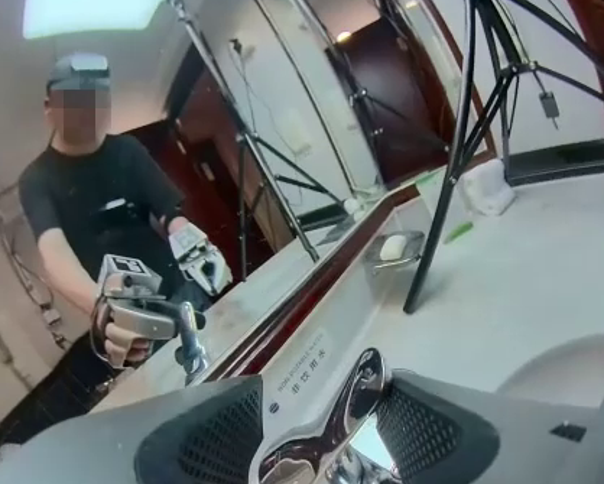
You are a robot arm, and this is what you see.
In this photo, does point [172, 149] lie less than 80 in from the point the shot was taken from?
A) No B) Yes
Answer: B)
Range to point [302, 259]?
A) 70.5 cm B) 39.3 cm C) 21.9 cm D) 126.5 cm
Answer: A)
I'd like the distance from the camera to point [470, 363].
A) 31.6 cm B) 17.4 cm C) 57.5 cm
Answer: B)
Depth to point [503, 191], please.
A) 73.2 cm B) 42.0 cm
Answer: B)
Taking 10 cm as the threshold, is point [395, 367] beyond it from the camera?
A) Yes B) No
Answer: A)
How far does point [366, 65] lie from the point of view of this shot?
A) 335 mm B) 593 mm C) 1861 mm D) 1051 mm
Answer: B)
